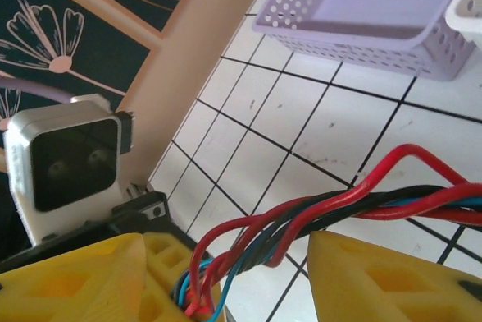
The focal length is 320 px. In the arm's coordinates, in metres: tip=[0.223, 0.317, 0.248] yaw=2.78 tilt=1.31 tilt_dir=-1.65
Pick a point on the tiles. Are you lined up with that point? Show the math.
Tiles: at (285, 142)
Going straight down, the gripper lands at: (257, 259)
Gap right in the picture ≈ -0.117 m (measured in the arm's xy plane; from this camera angle, the point appears right of the landing spot)
Gap up in the picture ≈ 0.236 m
Picture right, in the arm's axes = (cos(yaw), sin(yaw)) = (cos(2.78), sin(2.78)) = (-0.935, 0.354)
Picture up, in the arm's axes = (-sin(yaw), cos(yaw)) = (-0.354, -0.935)
Move = gap right × picture right + gap up × picture up = -0.117 × (-0.935, 0.354) + 0.236 × (-0.354, -0.935) = (0.026, -0.262) m
Target = tip + move = (0.223, 0.317) + (0.026, -0.262) = (0.249, 0.055) m
Length of the move = √(0.026² + (-0.262)²) = 0.263 m
Lined up (within 0.02 m)? 0.263 ≥ 0.02, so no
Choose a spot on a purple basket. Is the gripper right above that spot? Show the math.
Purple basket: at (383, 2)
Going straight down, the gripper lands at: (257, 259)
Gap right in the picture ≈ 0.064 m
Gap up in the picture ≈ 0.345 m
Picture right, in the arm's axes = (cos(yaw), sin(yaw)) = (cos(2.78), sin(2.78)) = (-0.935, 0.354)
Picture up, in the arm's axes = (-sin(yaw), cos(yaw)) = (-0.354, -0.935)
Move = gap right × picture right + gap up × picture up = 0.064 × (-0.935, 0.354) + 0.345 × (-0.354, -0.935) = (-0.182, -0.300) m
Target = tip + move = (0.223, 0.317) + (-0.182, -0.300) = (0.041, 0.017) m
Length of the move = √((-0.182)² + (-0.300)²) = 0.351 m
Lined up (within 0.02 m)? 0.351 ≥ 0.02, so no
